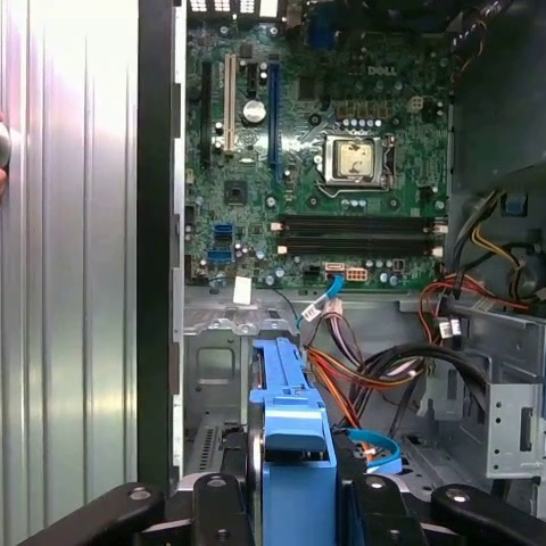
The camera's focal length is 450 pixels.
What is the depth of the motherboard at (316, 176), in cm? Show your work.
True size ≈ 22.6 cm
Endpoints: (313, 285), (320, 33)
Size in the image = √((320 - 313)² + (285 - 33)²) = 252 px
Distance = focal length × true size / size in the image = 450 × 22.6 / 252 = 40.4 cm
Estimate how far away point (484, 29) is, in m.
0.367
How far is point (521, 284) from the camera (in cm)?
42.8
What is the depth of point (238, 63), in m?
0.407
